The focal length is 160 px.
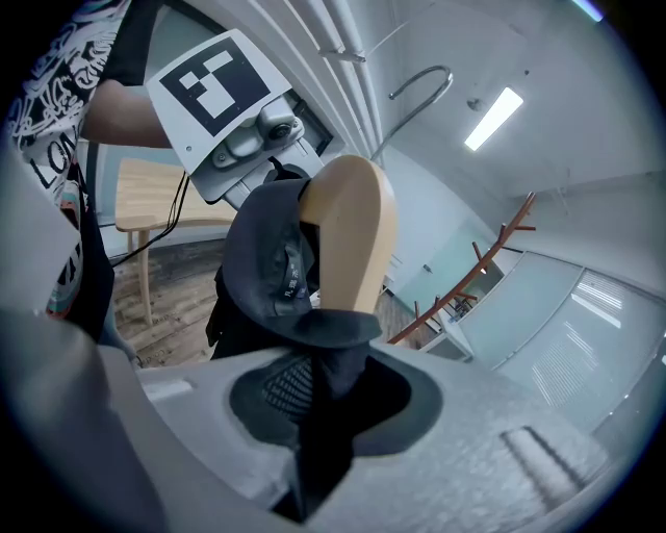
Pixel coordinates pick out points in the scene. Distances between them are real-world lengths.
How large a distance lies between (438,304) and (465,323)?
2300 millimetres

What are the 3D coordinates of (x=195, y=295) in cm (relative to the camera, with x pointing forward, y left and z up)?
(100.4, 111.7, -25.3)

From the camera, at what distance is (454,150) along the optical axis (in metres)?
2.340

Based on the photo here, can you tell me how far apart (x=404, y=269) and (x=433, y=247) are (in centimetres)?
76.9

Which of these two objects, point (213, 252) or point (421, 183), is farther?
point (421, 183)

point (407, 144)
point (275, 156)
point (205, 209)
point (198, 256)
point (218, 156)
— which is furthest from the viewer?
point (407, 144)

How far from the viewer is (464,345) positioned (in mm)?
1536

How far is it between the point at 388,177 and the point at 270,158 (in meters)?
3.519

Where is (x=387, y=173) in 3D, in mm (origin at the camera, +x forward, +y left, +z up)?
(2940, -1120, 1899)

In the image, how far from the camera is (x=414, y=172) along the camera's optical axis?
275.5cm

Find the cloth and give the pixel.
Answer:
(274,272)

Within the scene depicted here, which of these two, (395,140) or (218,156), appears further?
(395,140)

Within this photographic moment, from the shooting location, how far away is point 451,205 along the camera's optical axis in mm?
2644

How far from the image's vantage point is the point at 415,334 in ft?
9.172

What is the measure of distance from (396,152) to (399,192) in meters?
0.874

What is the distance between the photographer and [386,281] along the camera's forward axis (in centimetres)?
326.5

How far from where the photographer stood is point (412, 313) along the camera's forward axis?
334.5 cm

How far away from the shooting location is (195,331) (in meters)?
0.829
